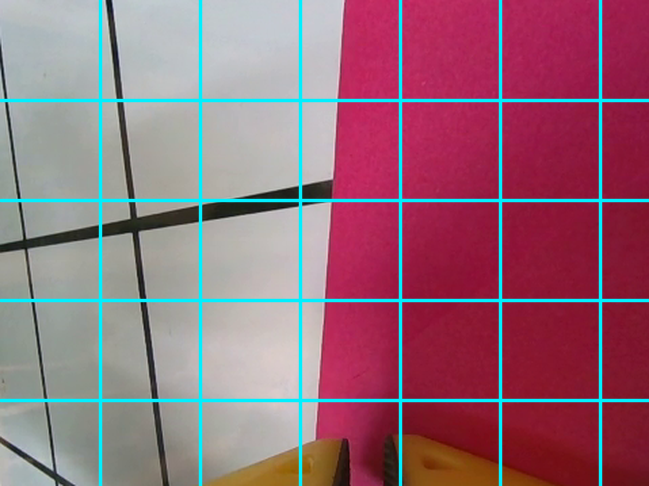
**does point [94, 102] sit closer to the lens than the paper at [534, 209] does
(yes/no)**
no

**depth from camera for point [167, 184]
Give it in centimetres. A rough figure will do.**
14

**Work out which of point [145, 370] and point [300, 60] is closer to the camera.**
point [300, 60]

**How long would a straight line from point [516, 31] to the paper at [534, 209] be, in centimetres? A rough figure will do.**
2

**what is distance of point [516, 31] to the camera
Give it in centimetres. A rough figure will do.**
7

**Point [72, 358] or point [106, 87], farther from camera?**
point [72, 358]

